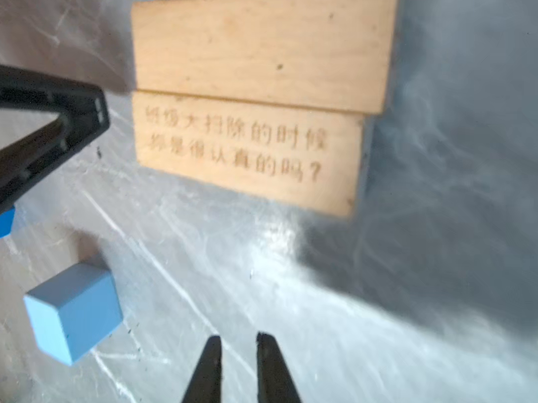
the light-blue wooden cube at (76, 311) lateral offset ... 3 inches left
